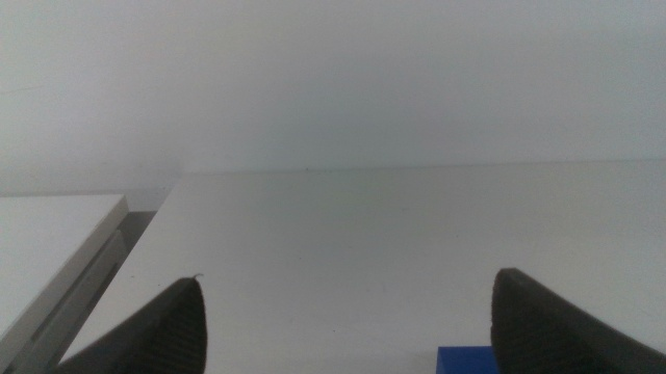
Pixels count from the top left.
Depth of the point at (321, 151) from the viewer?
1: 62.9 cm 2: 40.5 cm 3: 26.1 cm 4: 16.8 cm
1
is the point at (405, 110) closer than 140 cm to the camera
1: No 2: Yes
2
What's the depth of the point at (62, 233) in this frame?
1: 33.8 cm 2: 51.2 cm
2
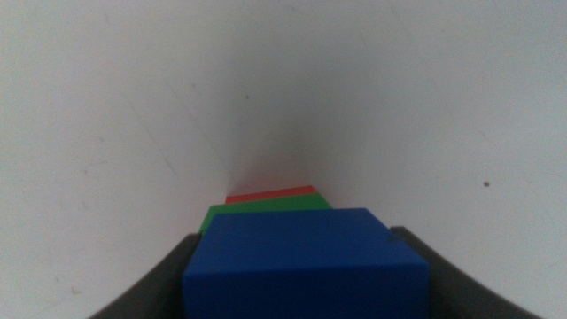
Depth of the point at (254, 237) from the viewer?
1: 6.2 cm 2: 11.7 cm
2
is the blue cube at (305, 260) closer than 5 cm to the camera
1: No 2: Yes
1
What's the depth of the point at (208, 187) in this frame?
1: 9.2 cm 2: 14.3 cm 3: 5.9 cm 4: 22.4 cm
4
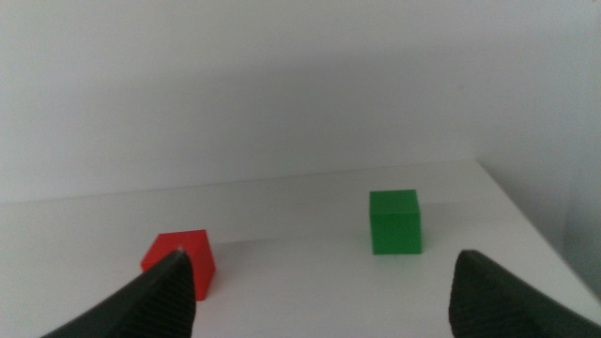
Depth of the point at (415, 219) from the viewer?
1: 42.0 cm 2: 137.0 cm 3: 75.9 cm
1
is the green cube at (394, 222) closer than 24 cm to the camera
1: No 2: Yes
1
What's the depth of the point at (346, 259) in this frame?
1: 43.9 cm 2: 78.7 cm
1
